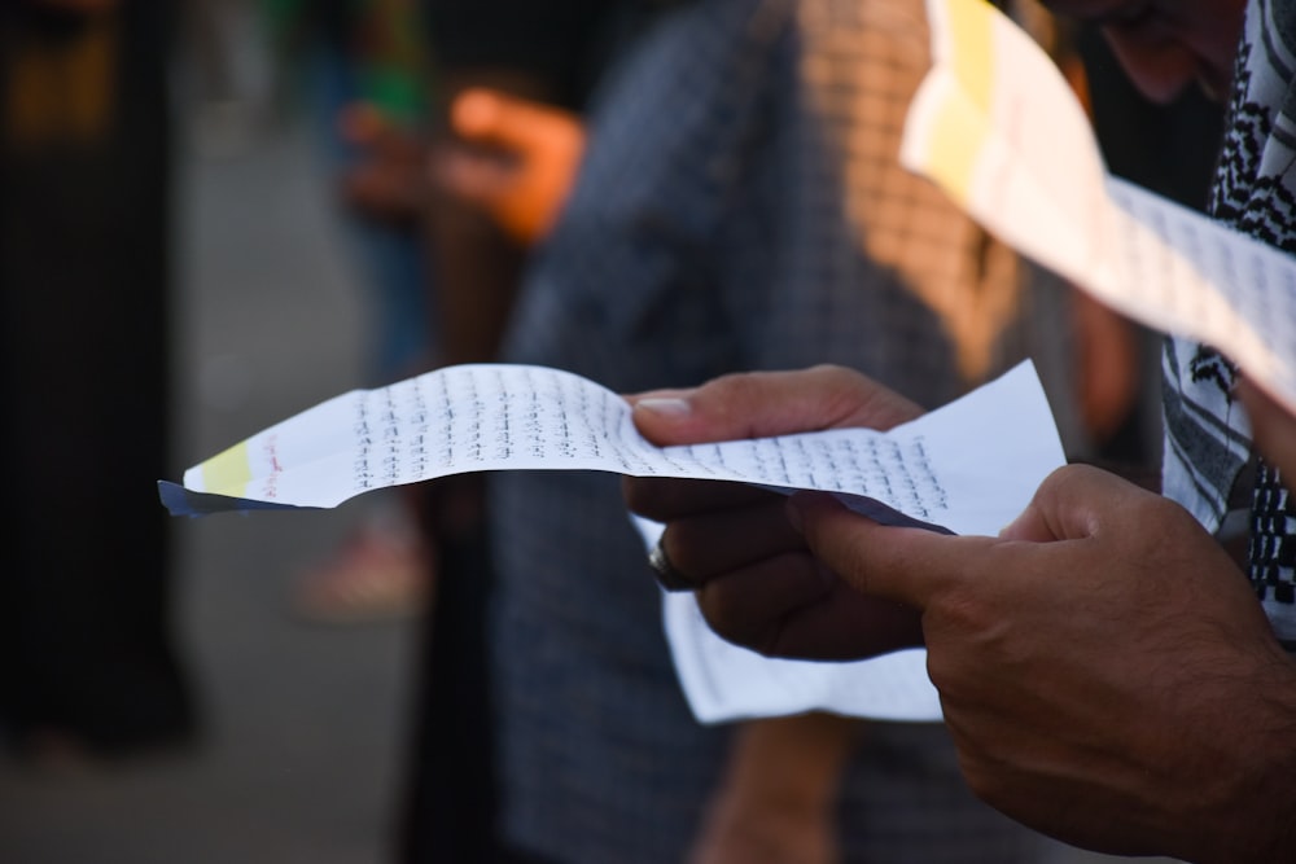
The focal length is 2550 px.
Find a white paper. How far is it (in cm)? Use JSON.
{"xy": [601, 434], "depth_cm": 77.5}
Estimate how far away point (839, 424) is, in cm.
81.9
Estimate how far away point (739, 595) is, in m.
0.83
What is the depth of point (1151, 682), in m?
0.69
